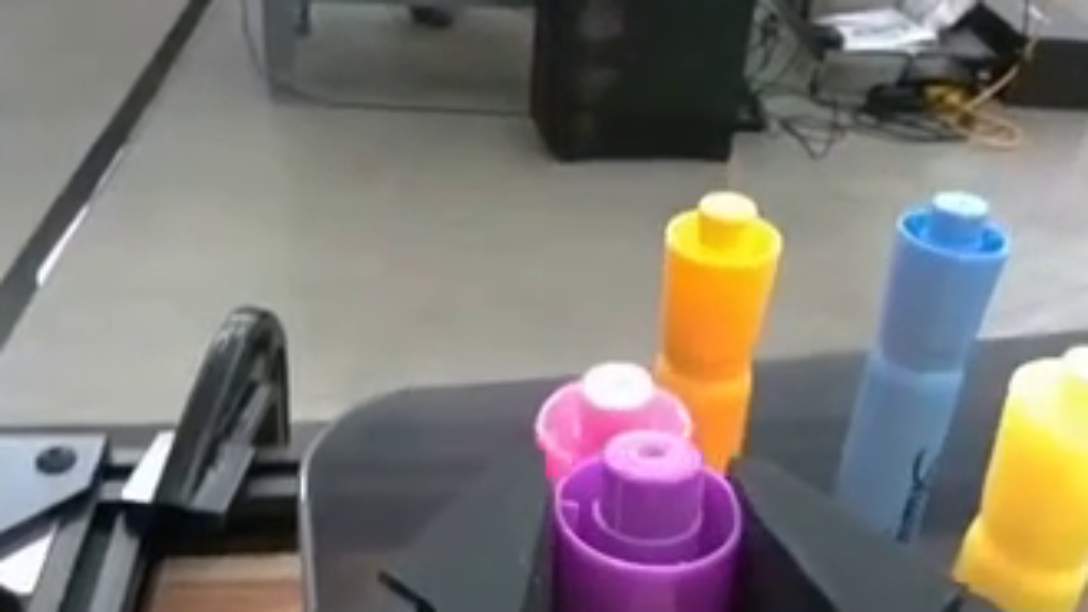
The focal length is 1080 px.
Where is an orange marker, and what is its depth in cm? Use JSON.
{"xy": [719, 236], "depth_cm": 16.9}
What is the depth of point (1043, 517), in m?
0.140
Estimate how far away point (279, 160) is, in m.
2.509
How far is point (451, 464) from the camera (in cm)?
19.1
